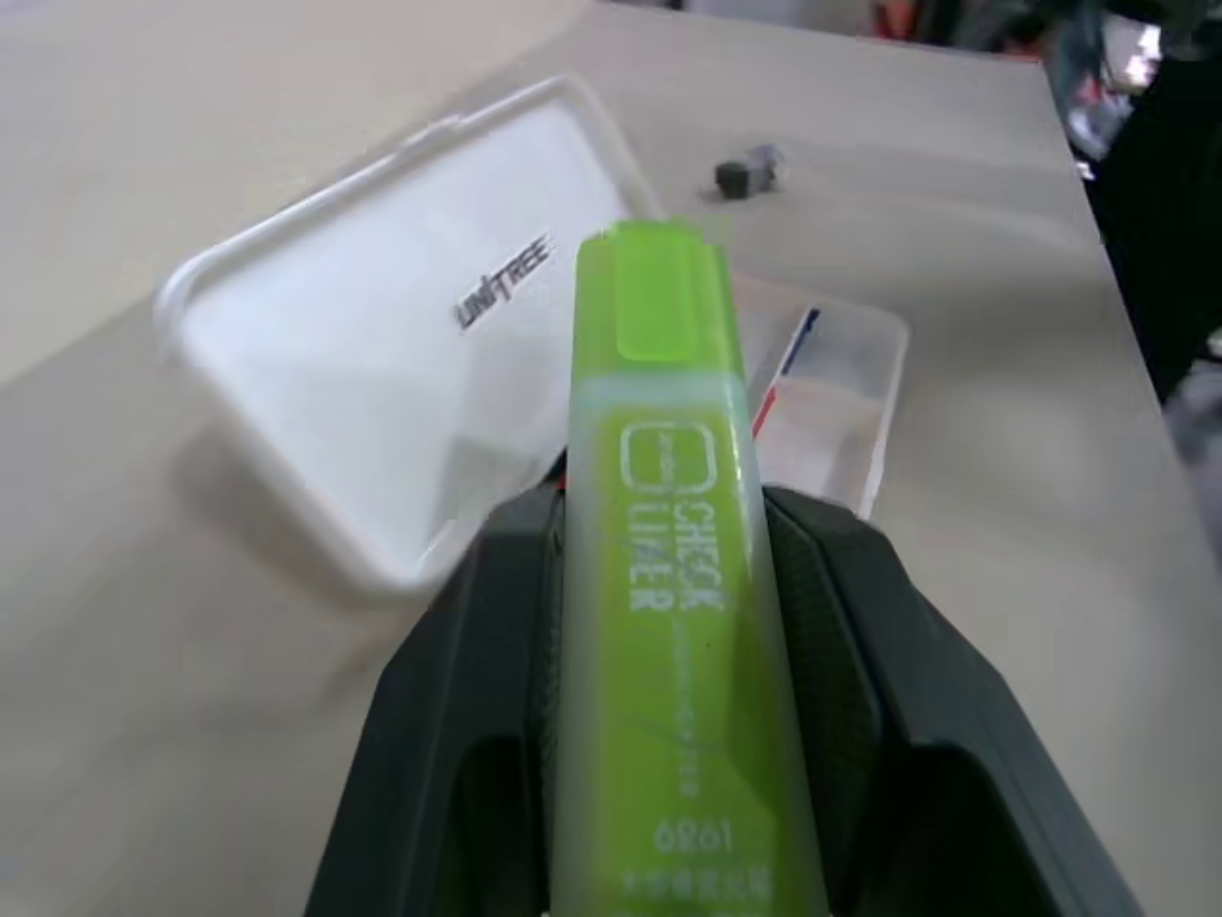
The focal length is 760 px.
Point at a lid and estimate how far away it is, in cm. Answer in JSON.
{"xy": [379, 335], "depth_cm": 18.3}
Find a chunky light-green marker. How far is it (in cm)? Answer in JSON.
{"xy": [684, 816], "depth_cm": 6.5}
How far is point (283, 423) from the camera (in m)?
0.156
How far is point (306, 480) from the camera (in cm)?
15.7
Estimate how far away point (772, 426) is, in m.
0.253
